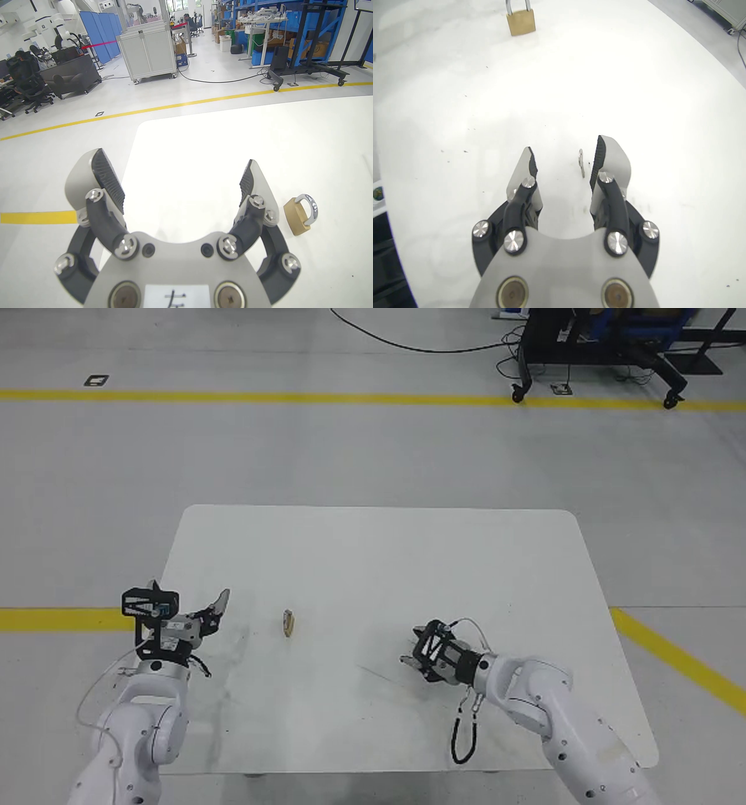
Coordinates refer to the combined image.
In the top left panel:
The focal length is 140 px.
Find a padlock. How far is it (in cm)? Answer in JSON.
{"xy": [299, 214], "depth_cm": 18.9}
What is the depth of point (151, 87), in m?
2.621
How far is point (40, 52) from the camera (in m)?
2.531
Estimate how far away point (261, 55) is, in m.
2.692
